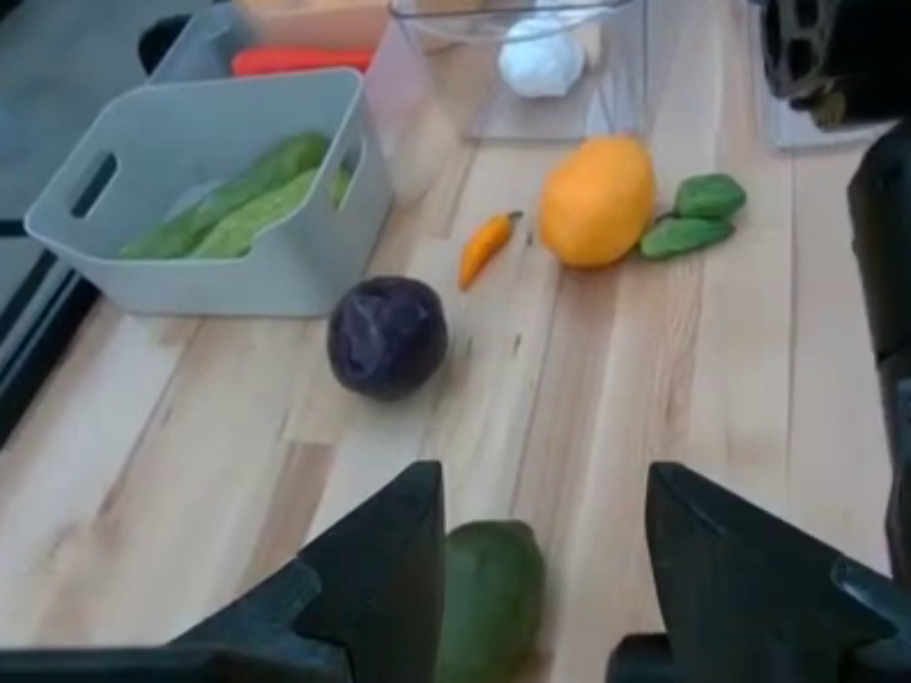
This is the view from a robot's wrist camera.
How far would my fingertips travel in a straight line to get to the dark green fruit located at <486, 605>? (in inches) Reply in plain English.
Around 7.5 inches to the dark green fruit located at <486, 605>.

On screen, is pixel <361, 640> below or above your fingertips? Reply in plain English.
In the 2D image, pixel <361, 640> is below the fingertips.

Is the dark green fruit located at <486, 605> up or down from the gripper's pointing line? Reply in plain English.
In the tool frame, pointing straight at the dark green fruit located at <486, 605> requires the gripper to move down.

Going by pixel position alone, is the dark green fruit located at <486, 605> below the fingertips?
Yes.

